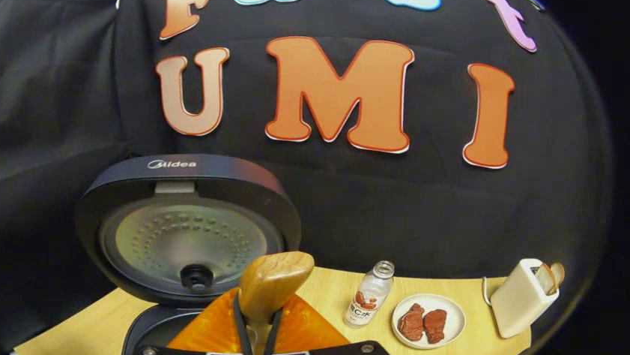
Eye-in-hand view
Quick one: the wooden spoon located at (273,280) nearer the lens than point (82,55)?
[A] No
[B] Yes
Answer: B
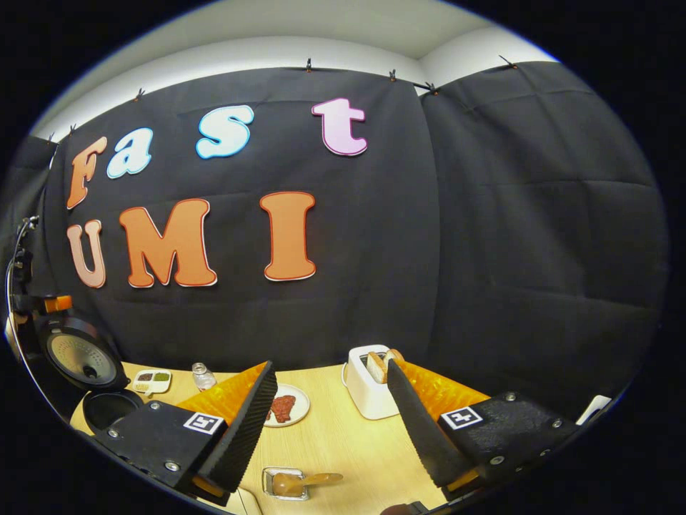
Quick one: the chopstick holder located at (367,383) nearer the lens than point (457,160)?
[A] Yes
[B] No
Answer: A
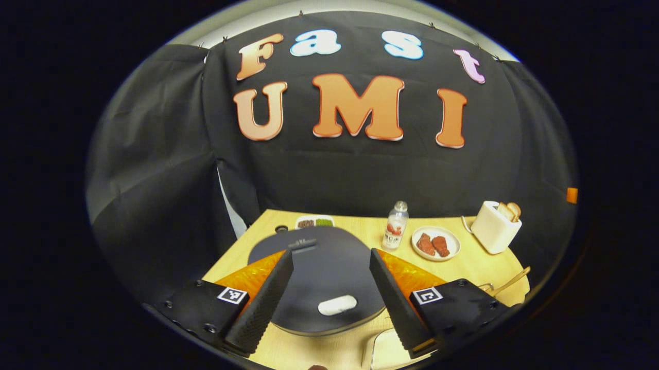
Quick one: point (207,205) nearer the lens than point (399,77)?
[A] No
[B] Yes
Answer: A
